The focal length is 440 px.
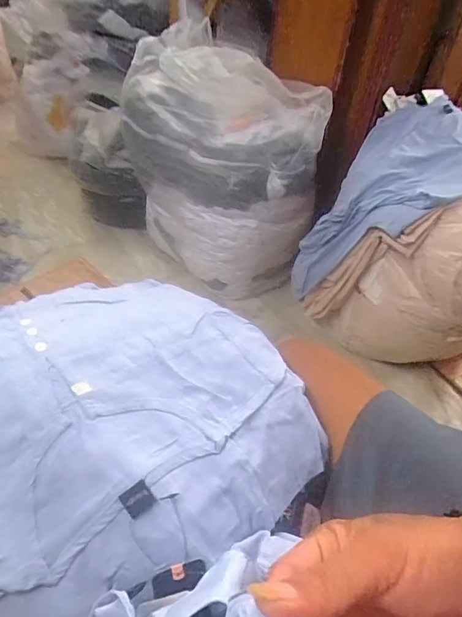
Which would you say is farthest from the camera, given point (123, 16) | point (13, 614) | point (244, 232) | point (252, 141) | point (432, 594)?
point (123, 16)

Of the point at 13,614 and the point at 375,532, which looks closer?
the point at 375,532

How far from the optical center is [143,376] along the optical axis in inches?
18.15

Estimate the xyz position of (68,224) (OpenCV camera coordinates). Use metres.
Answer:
(-0.575, -0.296, 1.552)

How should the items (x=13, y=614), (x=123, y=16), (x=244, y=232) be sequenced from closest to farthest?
1. (x=13, y=614)
2. (x=244, y=232)
3. (x=123, y=16)

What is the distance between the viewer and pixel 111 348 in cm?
47.4

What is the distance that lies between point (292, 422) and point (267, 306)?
958 millimetres

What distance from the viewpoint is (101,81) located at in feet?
5.011

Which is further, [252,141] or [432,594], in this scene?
[252,141]

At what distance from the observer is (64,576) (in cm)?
36.5

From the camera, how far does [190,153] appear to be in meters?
1.169

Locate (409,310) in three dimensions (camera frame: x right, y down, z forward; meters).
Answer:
(0.424, 0.005, 1.043)

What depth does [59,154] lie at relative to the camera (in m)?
1.834

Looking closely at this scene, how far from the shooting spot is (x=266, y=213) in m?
1.221

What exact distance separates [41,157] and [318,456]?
191.2 centimetres

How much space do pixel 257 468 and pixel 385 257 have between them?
2.537 feet

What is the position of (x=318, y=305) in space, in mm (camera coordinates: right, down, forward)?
(247, -10, 1241)

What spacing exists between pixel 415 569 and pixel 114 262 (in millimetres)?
1365

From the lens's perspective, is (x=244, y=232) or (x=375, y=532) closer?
(x=375, y=532)

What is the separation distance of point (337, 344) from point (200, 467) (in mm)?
1018

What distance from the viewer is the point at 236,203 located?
1177mm

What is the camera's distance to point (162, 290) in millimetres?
616

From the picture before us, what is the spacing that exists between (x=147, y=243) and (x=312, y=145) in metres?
0.649
